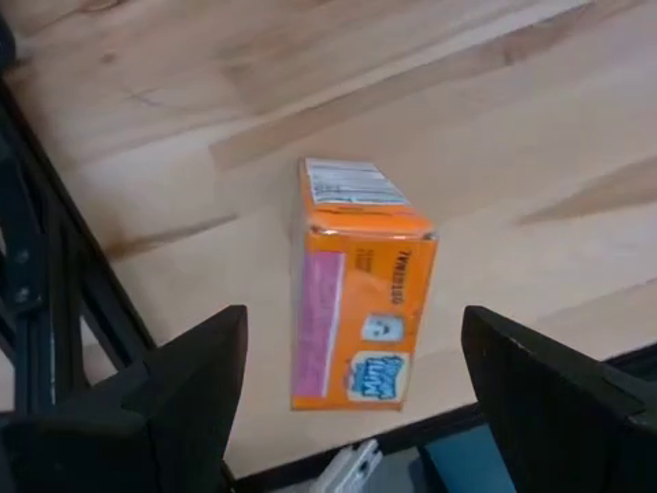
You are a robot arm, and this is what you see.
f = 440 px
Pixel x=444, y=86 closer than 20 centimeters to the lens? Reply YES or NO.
NO
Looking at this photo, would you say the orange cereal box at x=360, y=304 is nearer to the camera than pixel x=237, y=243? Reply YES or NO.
YES
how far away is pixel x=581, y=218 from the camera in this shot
The camera is 27.6 centimeters from pixel x=581, y=218.
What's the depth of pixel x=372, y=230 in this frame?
Approximately 13.9 centimeters.
